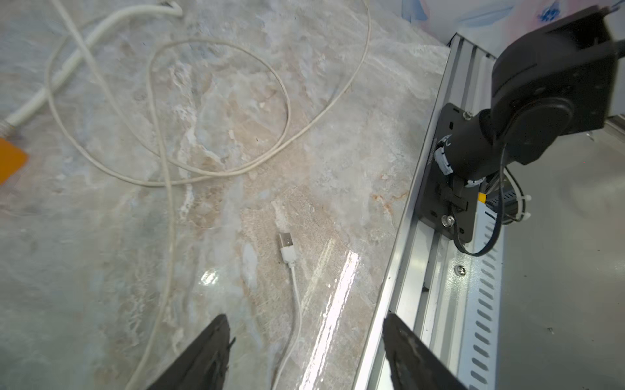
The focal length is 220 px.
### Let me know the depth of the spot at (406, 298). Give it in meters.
0.220 meters

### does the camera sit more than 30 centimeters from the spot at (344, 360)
no

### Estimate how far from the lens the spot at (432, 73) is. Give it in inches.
15.0 inches

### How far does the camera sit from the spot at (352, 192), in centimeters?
25.1 centimeters

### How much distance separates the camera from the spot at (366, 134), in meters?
0.290 meters

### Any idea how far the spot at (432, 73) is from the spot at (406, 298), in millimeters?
359 millimeters

